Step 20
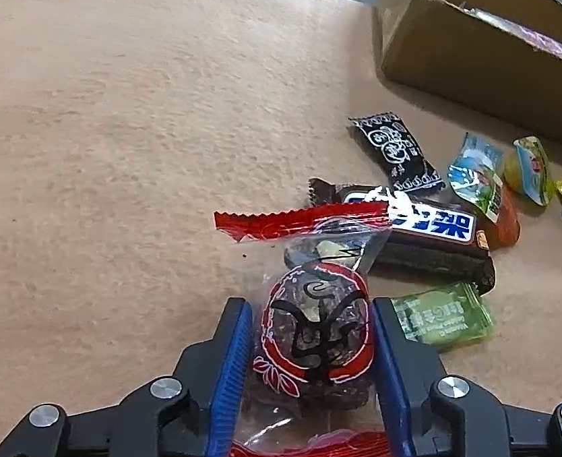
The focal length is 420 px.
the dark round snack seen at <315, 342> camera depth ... 9.9 cm
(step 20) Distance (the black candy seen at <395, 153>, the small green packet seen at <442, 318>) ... 8.1 cm
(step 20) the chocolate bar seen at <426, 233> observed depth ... 14.4 cm
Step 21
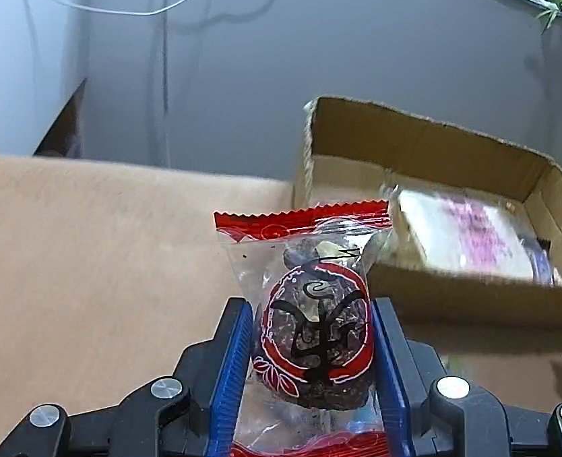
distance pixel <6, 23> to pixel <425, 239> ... 45.6 cm
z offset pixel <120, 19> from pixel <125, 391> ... 39.3 cm
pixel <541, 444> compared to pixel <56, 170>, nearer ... pixel <541, 444>
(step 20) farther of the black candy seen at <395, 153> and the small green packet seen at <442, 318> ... the black candy
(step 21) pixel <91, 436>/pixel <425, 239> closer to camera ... pixel <91, 436>
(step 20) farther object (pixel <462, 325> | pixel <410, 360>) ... pixel <462, 325>
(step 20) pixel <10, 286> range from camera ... 11.9 cm
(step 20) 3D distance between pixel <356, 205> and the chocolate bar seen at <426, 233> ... 3.6 cm
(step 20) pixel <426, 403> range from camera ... 7.2 cm
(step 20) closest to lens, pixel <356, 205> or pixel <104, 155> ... pixel <356, 205>
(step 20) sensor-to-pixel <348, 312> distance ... 10.1 cm
